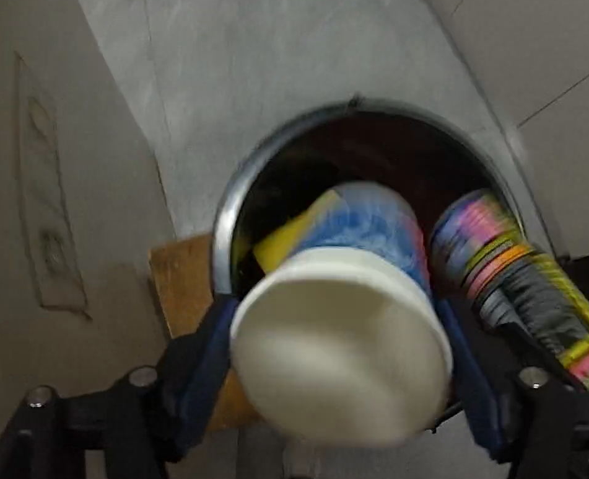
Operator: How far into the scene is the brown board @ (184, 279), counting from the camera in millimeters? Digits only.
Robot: 454
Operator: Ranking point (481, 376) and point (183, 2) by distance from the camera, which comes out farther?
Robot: point (183, 2)
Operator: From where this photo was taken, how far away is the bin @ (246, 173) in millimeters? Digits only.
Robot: 243
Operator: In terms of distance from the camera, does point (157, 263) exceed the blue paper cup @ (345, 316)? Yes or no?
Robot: Yes.
